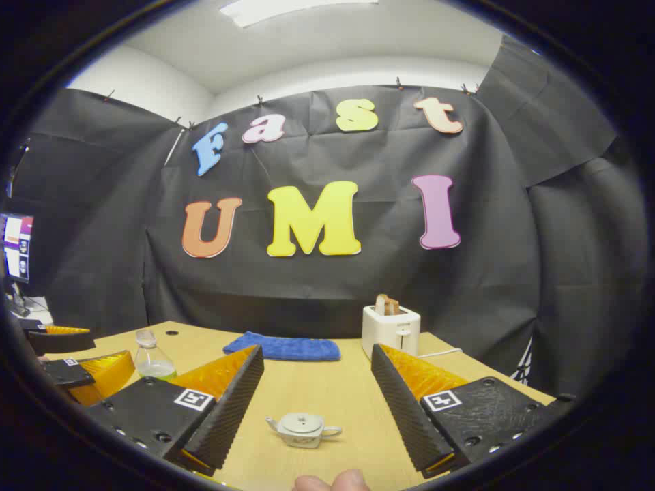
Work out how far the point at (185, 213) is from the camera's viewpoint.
About 1029mm.
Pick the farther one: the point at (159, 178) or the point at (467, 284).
The point at (159, 178).
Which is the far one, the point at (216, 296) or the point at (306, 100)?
The point at (306, 100).
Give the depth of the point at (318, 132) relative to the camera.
About 971mm.
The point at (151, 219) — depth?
About 1035mm.
